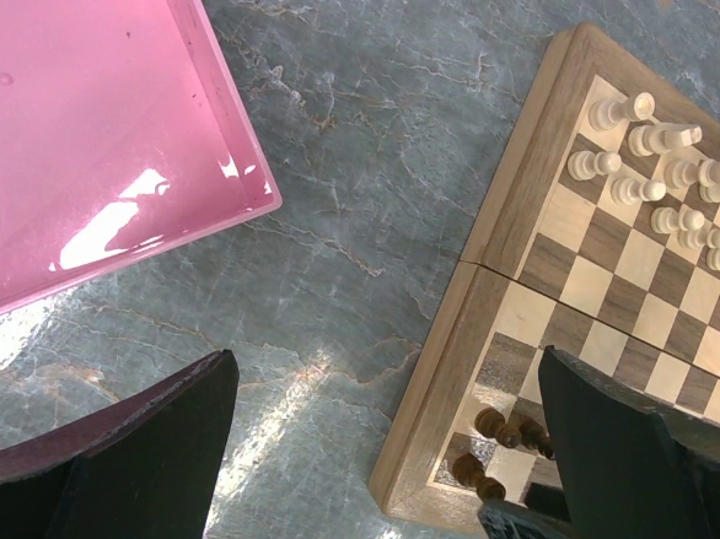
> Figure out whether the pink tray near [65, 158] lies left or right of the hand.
Left
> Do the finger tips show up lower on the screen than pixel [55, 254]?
Yes
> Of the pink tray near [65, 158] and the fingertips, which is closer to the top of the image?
The pink tray near [65, 158]
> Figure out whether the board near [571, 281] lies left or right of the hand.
Right
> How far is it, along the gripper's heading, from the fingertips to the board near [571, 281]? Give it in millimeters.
About 117 millimeters
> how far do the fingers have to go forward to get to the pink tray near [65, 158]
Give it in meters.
About 0.107 meters
